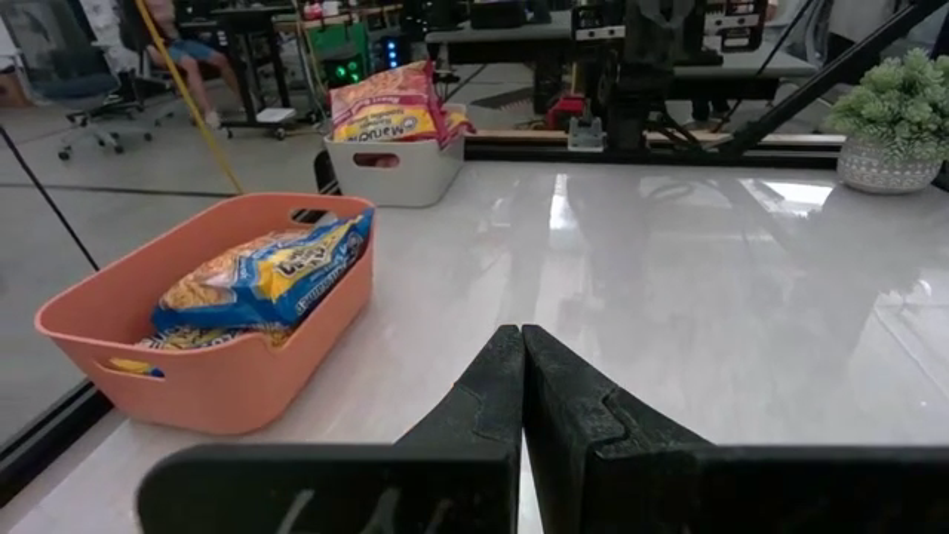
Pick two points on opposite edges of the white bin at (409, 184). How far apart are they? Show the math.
Actual size ≈ 15.1 cm
Edge pixels: (336, 173), (458, 170)
Size in pixels = √((458 − 336)² + (173 − 170)²) = 122 px
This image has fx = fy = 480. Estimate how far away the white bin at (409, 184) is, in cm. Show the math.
Depth = focal length × actual size / size in pixels = 480 × 15.1 / 122 = 59.4 cm
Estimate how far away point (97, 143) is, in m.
4.031
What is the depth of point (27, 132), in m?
4.334
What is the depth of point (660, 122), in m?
0.690
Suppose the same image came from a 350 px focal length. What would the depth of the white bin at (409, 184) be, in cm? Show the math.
Depth = focal length × actual size / size in pixels = 350 × 15.1 / 122 = 43.3 cm
